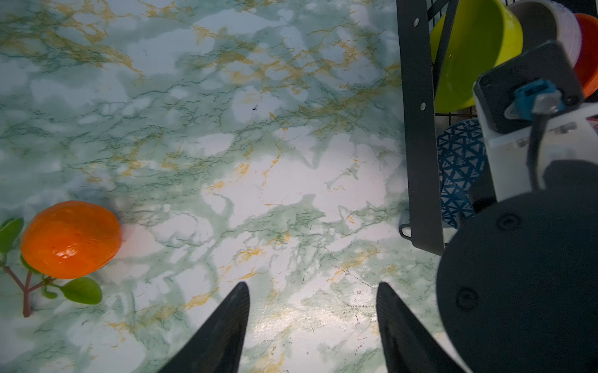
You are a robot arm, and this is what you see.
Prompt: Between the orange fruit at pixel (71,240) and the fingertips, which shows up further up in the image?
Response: The orange fruit at pixel (71,240)

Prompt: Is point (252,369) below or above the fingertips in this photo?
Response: Below

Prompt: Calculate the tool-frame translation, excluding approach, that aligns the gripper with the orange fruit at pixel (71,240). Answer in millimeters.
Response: Left 193 millimeters / down 33 millimeters

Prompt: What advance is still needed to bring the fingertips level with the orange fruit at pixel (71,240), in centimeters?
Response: 6.8 centimeters

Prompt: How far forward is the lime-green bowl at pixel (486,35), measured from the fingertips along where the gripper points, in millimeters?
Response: 194 millimeters

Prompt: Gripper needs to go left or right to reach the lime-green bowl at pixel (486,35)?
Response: Right

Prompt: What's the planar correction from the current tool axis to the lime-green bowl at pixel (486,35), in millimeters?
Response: Right 187 millimeters / up 112 millimeters

